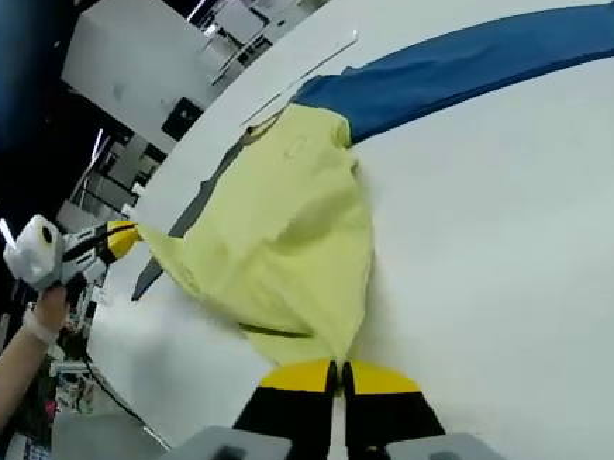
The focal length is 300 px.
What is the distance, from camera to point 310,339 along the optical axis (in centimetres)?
16.5

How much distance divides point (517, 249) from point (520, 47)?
171mm

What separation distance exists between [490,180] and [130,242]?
0.372 meters

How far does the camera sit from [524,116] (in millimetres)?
134

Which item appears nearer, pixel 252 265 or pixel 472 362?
pixel 472 362

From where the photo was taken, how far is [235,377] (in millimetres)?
210

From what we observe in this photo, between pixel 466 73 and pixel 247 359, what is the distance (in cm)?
28.2

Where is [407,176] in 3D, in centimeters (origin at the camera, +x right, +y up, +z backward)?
(6.6, 3.5, -18.4)

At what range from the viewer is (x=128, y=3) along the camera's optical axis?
2.014 meters

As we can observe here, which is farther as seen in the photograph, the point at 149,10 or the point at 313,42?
the point at 149,10

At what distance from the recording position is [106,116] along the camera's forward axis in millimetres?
2770

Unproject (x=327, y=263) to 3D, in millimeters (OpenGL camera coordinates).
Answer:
(12, -20, -177)

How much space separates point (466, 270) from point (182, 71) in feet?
10.196

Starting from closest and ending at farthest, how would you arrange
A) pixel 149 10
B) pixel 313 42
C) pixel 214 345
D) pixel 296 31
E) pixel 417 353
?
pixel 417 353 < pixel 214 345 < pixel 313 42 < pixel 296 31 < pixel 149 10

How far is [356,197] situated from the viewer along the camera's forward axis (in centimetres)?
19.3

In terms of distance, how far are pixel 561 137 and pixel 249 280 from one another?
0.720 ft

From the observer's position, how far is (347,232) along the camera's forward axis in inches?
7.26

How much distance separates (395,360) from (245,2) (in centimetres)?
264.5

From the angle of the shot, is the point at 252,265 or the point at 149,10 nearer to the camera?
the point at 252,265

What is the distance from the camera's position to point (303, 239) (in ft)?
0.647

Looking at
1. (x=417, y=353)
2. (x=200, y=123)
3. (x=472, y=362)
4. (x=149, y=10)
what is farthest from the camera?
(x=149, y=10)

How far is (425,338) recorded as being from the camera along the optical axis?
12.6cm

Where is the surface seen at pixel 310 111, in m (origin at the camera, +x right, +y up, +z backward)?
(0.002, 0.134, -0.319)
